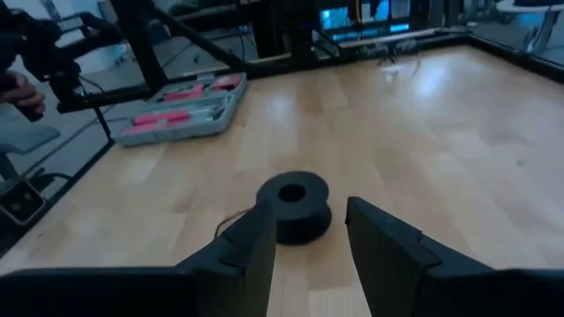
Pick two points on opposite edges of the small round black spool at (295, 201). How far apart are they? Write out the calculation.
Real span ≈ 6.9 cm
Edges: (282, 174), (314, 238)
Span in pixels = sqrt((314 - 282)^2 + (238 - 174)^2) = 72 px
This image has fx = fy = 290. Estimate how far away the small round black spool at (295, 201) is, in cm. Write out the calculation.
Depth = focal length * real span / span in pixels = 290 * 6.9 / 72 = 27.8 cm
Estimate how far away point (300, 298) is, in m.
0.215
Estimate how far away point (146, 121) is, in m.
0.520
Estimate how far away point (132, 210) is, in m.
0.338
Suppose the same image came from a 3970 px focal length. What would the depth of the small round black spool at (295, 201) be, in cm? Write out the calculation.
Depth = focal length * real span / span in pixels = 3970 * 6.9 / 72 = 380.5 cm
